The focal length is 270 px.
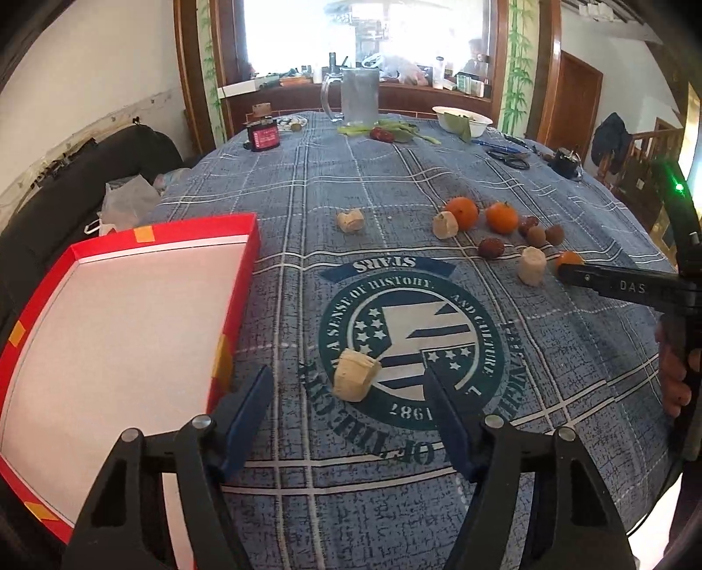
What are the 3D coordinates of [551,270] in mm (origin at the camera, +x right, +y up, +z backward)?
(193, 26, -203)

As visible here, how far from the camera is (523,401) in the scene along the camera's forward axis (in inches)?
4.99

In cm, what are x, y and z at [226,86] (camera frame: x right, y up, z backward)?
(-54.7, 94.5, -84.5)

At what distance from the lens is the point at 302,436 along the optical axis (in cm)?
12.0

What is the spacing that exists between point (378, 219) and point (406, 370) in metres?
0.159

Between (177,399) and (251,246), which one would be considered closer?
(177,399)

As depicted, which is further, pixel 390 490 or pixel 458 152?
pixel 458 152

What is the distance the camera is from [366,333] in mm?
164

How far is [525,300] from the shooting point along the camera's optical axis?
7.08 inches

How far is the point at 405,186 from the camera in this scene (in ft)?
0.997

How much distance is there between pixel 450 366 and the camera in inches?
5.80

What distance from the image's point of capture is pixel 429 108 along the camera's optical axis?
2.728 feet

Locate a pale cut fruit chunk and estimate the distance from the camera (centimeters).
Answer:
(354,374), 12.4 centimeters

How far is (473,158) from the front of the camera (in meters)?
0.387

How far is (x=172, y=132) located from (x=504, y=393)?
70.12 inches

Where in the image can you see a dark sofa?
(109,158)

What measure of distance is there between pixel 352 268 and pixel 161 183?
982 millimetres

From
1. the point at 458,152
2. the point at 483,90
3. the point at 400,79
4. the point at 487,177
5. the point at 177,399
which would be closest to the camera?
the point at 177,399

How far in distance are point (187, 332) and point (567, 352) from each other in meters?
0.264
